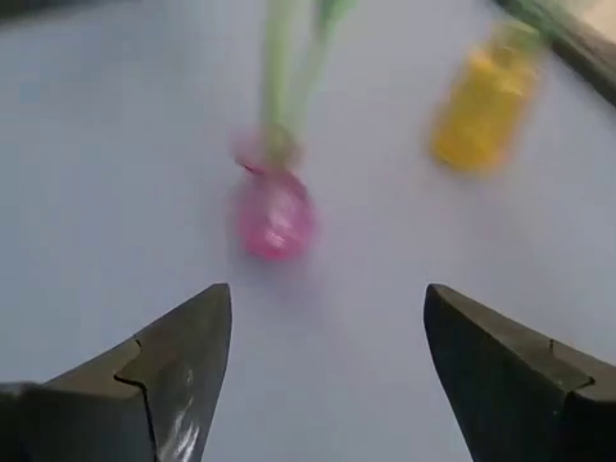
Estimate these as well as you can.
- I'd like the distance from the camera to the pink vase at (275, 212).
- 30.1 centimeters
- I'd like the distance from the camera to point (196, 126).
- 39.9 centimeters
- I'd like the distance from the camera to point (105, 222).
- 34.6 centimeters
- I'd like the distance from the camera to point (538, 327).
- 30.8 centimeters
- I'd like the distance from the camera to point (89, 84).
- 42.5 centimeters
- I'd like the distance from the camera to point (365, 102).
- 41.8 centimeters
